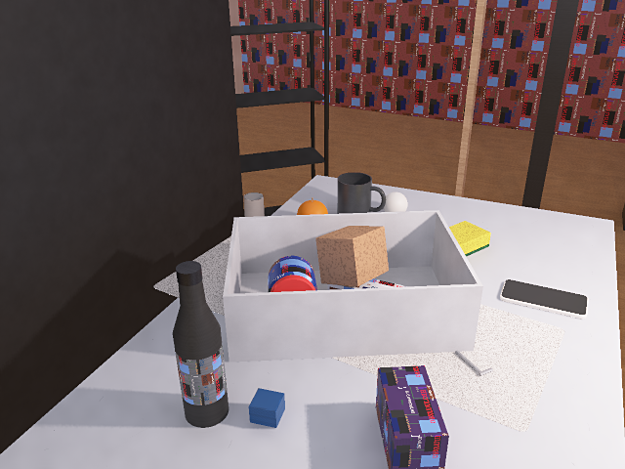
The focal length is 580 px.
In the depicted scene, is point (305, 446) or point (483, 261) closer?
point (305, 446)

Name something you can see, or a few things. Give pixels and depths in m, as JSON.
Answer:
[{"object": "block", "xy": [267, 407], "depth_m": 0.759}, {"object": "mug", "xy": [356, 193], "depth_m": 1.277}, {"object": "box", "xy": [353, 255], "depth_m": 0.942}, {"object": "ball", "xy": [395, 202], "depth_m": 1.293}]

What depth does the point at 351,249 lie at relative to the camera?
3.089 feet

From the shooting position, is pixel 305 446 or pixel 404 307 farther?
pixel 404 307

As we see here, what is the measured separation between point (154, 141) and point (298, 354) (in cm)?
65.0

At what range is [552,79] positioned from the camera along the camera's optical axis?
7.917ft

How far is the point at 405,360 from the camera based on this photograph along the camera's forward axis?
887mm

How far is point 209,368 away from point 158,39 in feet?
2.634

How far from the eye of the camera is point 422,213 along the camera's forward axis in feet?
3.518

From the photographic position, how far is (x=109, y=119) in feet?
3.770

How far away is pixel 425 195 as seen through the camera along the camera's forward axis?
1431 mm

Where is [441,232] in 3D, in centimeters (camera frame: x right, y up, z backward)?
(23.2, 0.4, -104.0)

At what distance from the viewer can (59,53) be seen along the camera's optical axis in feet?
3.304

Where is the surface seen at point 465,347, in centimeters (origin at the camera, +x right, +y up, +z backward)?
(23.8, -17.5, -90.0)

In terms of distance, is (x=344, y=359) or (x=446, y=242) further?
(x=446, y=242)

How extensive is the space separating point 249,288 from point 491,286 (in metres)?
0.446

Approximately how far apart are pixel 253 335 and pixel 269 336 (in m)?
0.023

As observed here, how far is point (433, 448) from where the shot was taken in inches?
26.34
